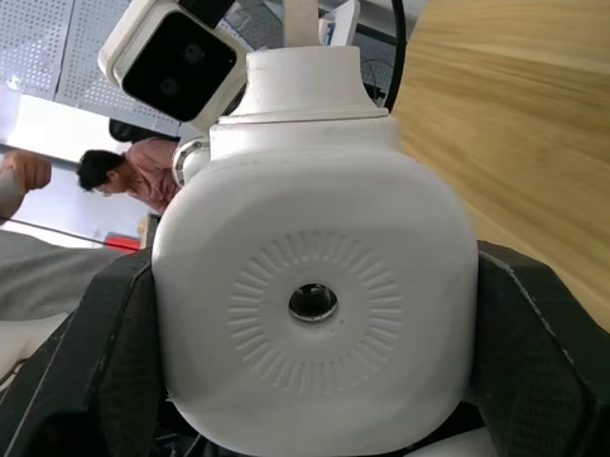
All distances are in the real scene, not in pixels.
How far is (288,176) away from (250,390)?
40mm

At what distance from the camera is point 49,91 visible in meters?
1.486

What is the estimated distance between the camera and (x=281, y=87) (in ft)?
0.284

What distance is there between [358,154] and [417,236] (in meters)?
0.016

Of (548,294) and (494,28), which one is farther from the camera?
(494,28)

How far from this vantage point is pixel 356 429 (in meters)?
0.091

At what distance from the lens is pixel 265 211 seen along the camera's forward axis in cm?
7.9

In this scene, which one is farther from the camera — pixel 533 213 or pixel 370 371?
pixel 533 213

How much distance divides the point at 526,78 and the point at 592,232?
0.169 meters

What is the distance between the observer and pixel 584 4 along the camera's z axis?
1.333ft

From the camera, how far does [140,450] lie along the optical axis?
7.4cm

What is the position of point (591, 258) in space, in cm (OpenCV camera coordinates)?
(19.6, 2.0, 35.2)

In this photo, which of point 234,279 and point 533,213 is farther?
point 533,213

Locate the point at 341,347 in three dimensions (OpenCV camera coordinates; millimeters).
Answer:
(6, 20, 87)

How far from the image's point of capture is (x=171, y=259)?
0.262 ft

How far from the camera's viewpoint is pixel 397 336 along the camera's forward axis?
0.086 m

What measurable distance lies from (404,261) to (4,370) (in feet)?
1.115
